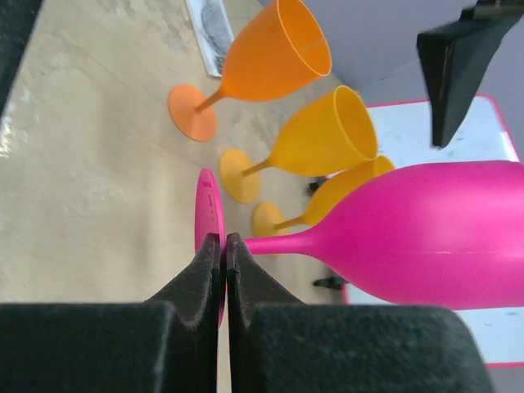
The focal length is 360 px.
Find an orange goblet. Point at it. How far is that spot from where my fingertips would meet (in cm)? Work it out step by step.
Where the fingertips would meet: pixel (222, 238), depth ≈ 15.0 cm
Orange goblet: pixel (279, 55), depth ≈ 30.7 cm
Ahead = object depth - fingertip depth = 30.7 - 15.0 = 15.7 cm
Right of the fingertips ≈ 4.7 cm
Down from the fingertips ≈ -14.2 cm
Total distance = sqrt(ahead^2 + right^2 + down^2) = sqrt(15.7^2 + 4.7^2 + (-14.2)^2) = 21.7 cm
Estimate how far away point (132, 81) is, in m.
0.38
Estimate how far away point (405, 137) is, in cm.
58.4
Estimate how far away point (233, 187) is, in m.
0.45
